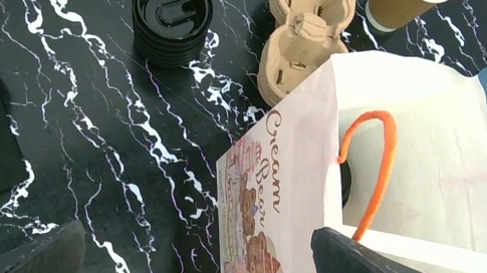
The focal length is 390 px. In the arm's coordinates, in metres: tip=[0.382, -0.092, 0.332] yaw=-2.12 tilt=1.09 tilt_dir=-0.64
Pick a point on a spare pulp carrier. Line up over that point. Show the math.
Spare pulp carrier: at (309, 24)
Going straight down, the gripper lands at: (150, 258)
Offset right in the picture ≈ 0.174 m
Offset up in the picture ≈ 0.279 m
Picture right, in the arm's axes = (cos(yaw), sin(yaw)) = (cos(-2.12), sin(-2.12)) = (-0.522, -0.853)
Picture up, in the arm's axes = (-sin(yaw), cos(yaw)) = (0.853, -0.522)
Move = offset right × picture right + offset up × picture up = 0.174 × (-0.522, -0.853) + 0.279 × (0.853, -0.522) = (0.147, -0.294) m
Goal = tip + move = (0.382, -0.092) + (0.147, -0.294) = (0.529, -0.386) m
Distance to move = √(0.147² + (-0.294)²) = 0.329 m
Already lined up (within 0.02 m)? 0.329 ≥ 0.02, so no
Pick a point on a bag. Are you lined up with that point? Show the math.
Bag: at (405, 142)
Going straight down, the gripper lands at: (150, 258)
Offset right in the picture ≈ 0.195 m
Offset up in the picture ≈ 0.093 m
Picture right, in the arm's axes = (cos(yaw), sin(yaw)) = (cos(-2.12), sin(-2.12)) = (-0.522, -0.853)
Picture up, in the arm's axes = (-sin(yaw), cos(yaw)) = (0.853, -0.522)
Move = offset right × picture right + offset up × picture up = 0.195 × (-0.522, -0.853) + 0.093 × (0.853, -0.522) = (-0.022, -0.215) m
Goal = tip + move = (0.382, -0.092) + (-0.022, -0.215) = (0.360, -0.307) m
Distance to move = √((-0.022)² + (-0.215)²) = 0.216 m
Lined up (within 0.02 m)? 0.216 ≥ 0.02, so no
